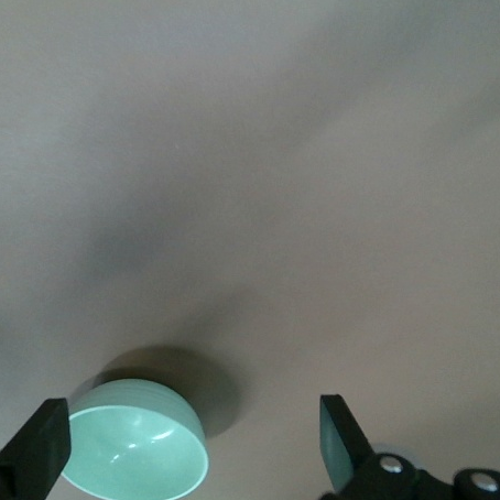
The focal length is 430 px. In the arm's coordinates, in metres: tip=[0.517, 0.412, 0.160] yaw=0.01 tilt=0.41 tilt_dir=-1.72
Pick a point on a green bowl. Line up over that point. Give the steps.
Green bowl: pixel (138, 439)
Going straight down, the gripper lands at: (223, 216)
Error right in the picture ≈ -0.080 m
Error up in the picture ≈ -0.220 m
Picture right, in the arm's axes = (cos(yaw), sin(yaw)) = (cos(0.01), sin(0.01)) = (1.000, 0.010)
Picture up, in the arm's axes = (-sin(yaw), cos(yaw)) = (-0.010, 1.000)
Move = error right × picture right + error up × picture up = -0.080 × (1.000, 0.010) + (-0.220) × (-0.010, 1.000) = (-0.078, -0.221) m
Target = tip + move = (0.517, 0.412) + (-0.078, -0.221) = (0.439, 0.191) m
Distance to move = √((-0.078)² + (-0.221)²) = 0.234 m
Lined up before the move (within 0.02 m)? 0.234 ≥ 0.02, so no
